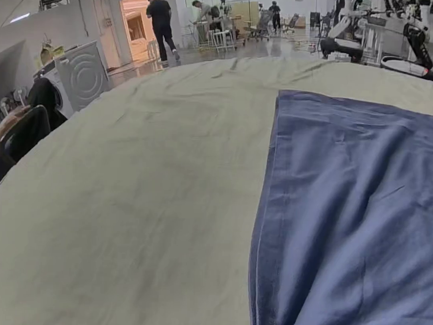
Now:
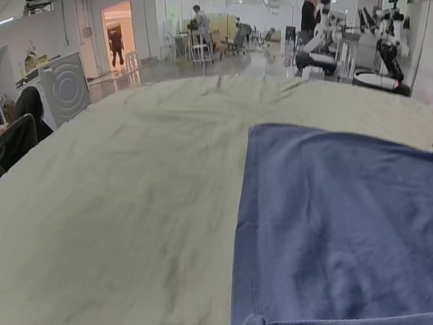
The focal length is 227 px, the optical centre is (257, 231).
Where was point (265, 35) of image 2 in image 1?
[289, 22]
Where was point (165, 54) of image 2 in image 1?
[187, 42]
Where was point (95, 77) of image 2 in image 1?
[117, 66]
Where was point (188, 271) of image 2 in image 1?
[165, 284]
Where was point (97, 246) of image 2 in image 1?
[78, 246]
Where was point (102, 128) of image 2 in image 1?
[108, 116]
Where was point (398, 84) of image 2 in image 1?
[427, 71]
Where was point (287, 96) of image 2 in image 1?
[307, 76]
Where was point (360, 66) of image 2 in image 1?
[388, 53]
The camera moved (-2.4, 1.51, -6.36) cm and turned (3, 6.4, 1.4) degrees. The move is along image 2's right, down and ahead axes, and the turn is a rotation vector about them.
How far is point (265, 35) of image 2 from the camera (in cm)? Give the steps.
Same point in image 1: (289, 22)
Lens distortion: too large to triangulate
Depth by eye ≈ 459.7 cm
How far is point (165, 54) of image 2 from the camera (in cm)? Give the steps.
Same point in image 1: (187, 42)
Lens distortion: too large to triangulate
Depth by eye ≈ 466.9 cm
